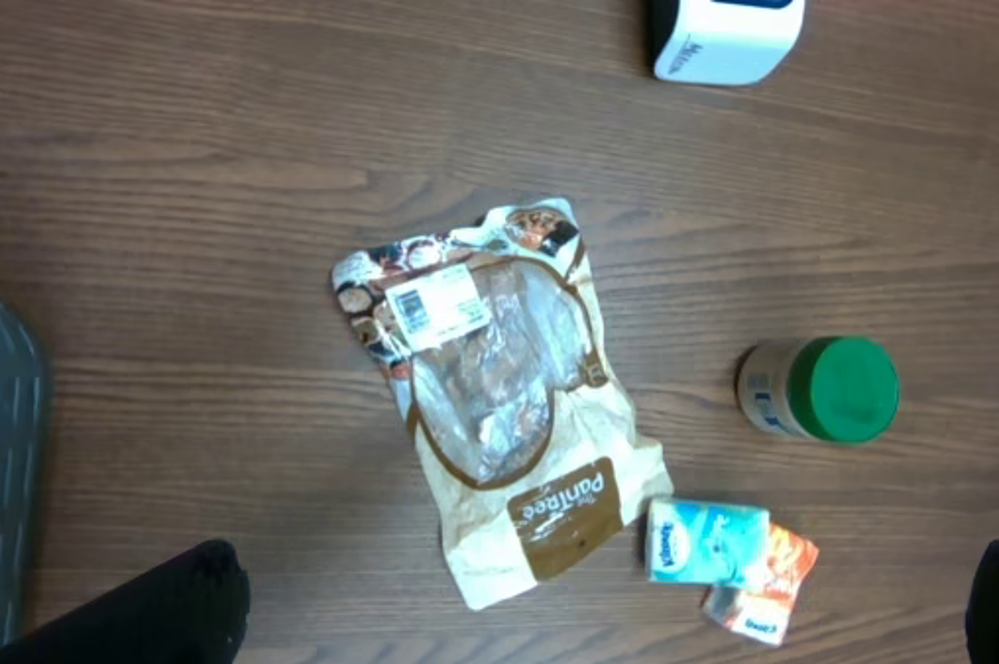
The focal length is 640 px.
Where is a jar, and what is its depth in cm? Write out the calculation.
Pixel: (819, 384)
Edges: (736, 389), (899, 389)
Span in the image = 899 − 736 = 163 px
Real span ≈ 10.2 cm
Depth = focal length × real span ÷ span in the image = 640 × 10.2 ÷ 163 = 40.0 cm
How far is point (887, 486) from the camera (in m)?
0.490
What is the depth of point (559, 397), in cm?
39.2
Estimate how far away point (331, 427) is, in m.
0.379
